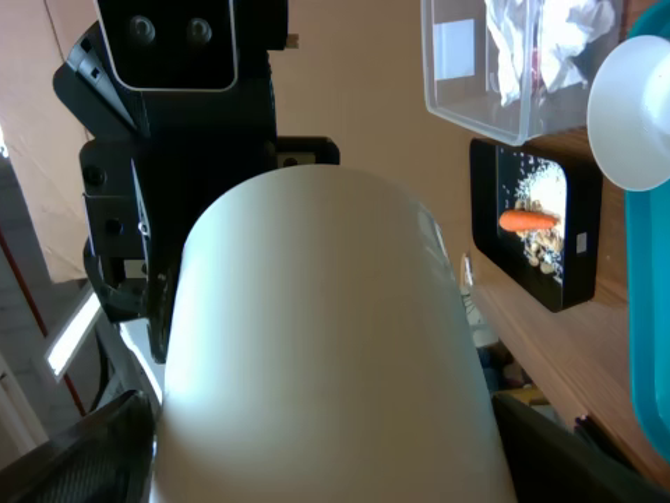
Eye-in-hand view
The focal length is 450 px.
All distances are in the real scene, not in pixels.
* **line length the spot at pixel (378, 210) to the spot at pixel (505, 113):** 52.6 centimeters
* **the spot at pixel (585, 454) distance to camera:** 6.7 centimeters
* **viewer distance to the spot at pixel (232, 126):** 16.2 centimeters
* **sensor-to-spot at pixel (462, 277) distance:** 96.0 centimeters
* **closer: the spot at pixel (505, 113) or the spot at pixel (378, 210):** The spot at pixel (378, 210)
